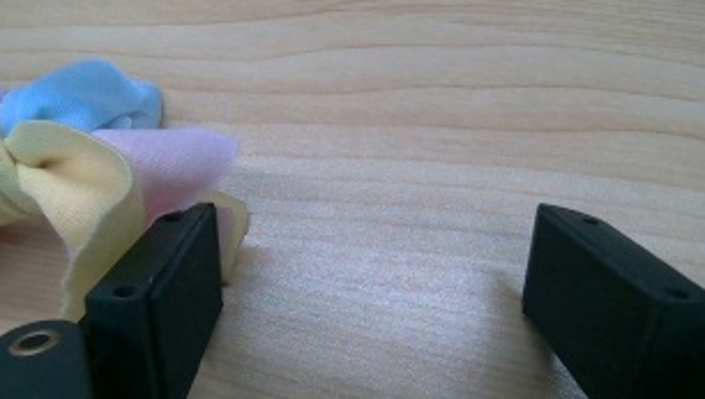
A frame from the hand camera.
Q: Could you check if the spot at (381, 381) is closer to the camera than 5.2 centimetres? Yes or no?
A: no
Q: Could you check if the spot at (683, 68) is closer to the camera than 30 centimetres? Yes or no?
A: yes
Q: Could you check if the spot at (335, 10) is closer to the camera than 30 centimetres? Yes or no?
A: yes
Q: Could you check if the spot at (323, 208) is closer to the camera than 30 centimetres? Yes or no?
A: yes
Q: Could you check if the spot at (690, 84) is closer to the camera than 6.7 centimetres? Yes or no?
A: no
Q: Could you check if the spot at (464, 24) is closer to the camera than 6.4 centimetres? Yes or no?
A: no
